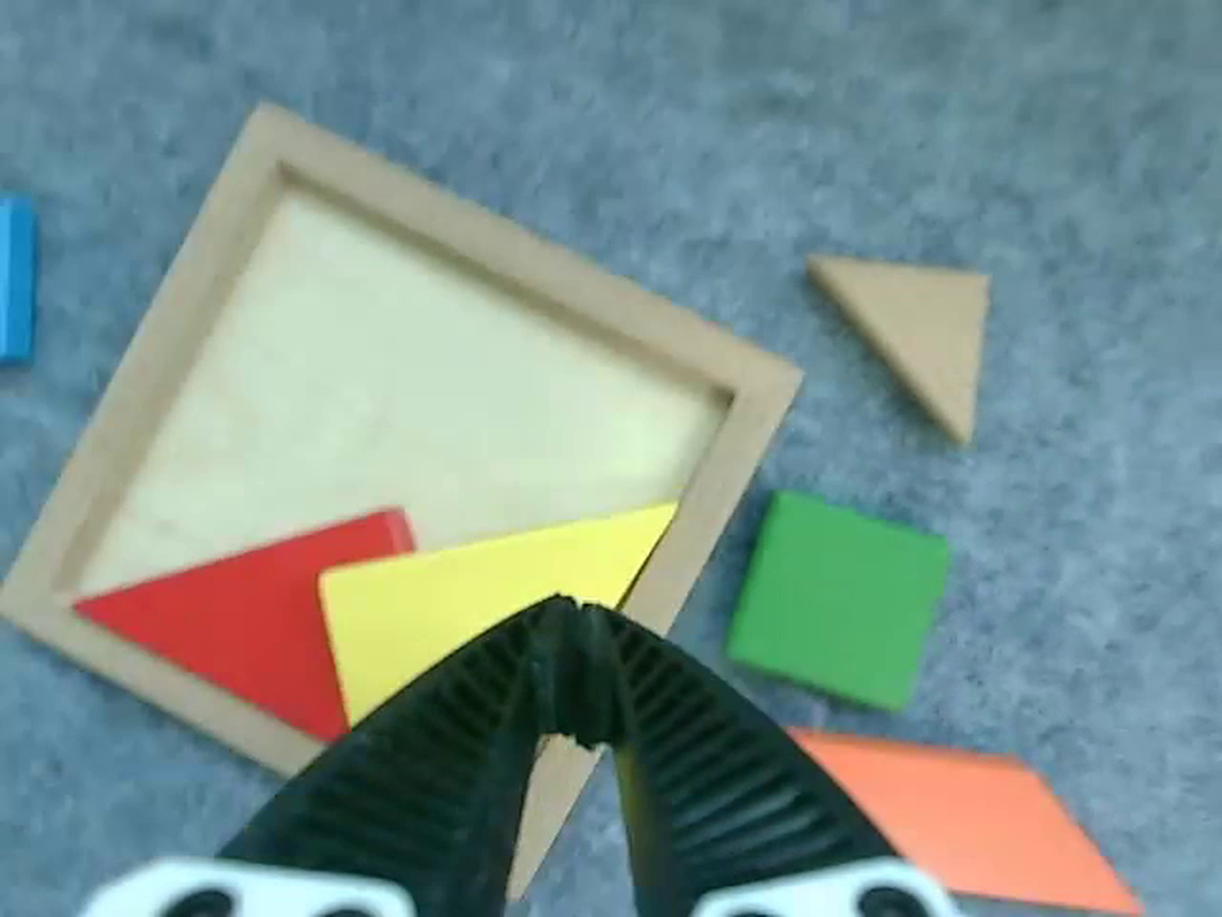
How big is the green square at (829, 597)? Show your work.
True size ≈ 3.5 cm
Edges: (749, 572), (928, 628)
Size in the image = √((928 - 749)² + (628 - 572)²) = 188 px
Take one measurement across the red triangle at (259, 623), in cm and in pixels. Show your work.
True size ≈ 3.4 cm
Edges: (239, 555), (289, 723)
Size in the image = √((289 - 239)² + (723 - 555)²) = 175 px
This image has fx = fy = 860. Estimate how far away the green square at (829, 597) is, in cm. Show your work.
Distance = focal length × true size / size in the image = 860 × 3.5 / 188 = 16.0 cm
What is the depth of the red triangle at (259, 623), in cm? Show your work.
Distance = focal length × true size / size in the image = 860 × 3.4 / 175 = 16.7 cm
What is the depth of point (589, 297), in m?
0.167
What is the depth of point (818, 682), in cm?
16.3
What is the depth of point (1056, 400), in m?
0.170
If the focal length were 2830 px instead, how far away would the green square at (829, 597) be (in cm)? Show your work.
Distance = focal length × true size / size in the image = 2830 × 3.5 / 188 = 52.7 cm
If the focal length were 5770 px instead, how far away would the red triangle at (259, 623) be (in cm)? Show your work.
Distance = focal length × true size / size in the image = 5770 × 3.4 / 175 = 112.1 cm
